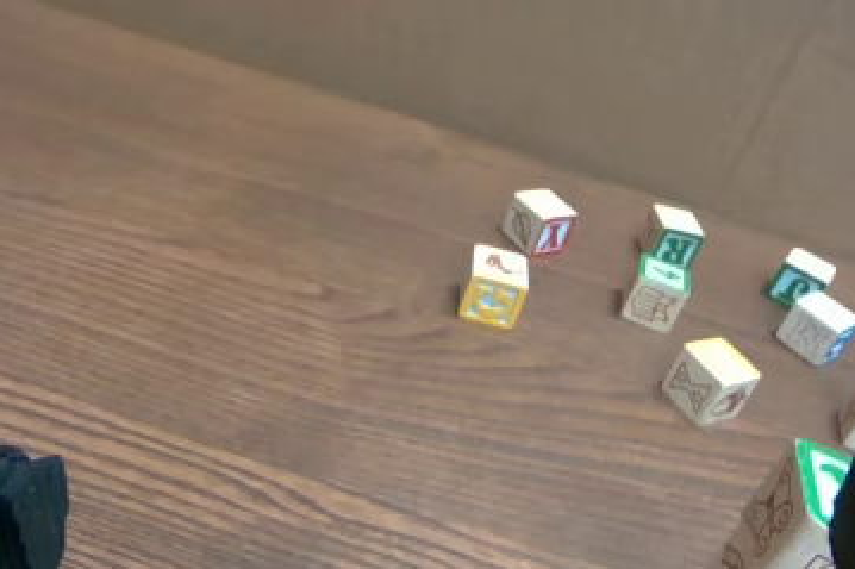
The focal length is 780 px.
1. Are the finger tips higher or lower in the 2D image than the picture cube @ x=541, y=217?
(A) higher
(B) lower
(B)
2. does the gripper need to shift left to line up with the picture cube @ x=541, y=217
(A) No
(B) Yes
(A)
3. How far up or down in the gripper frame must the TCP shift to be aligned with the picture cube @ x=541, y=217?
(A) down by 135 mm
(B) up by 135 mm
(A)
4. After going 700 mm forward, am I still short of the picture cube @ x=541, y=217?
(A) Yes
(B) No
(B)
